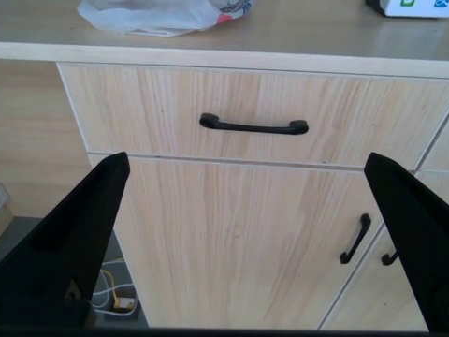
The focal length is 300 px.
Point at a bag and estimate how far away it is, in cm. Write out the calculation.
Location: (162, 18)
Edges: (85, 18), (236, 18)
Size in the image = 236 − 85 = 151 px
Actual size ≈ 17.0 cm
Depth = focal length × actual size / size in the image = 300 × 17.0 / 151 = 33.8 cm
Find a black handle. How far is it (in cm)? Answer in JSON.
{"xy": [210, 120], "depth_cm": 36.0}
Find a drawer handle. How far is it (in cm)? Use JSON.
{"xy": [365, 219], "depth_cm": 47.7}
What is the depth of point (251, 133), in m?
0.38
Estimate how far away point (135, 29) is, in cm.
33.1
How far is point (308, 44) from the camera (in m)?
0.33
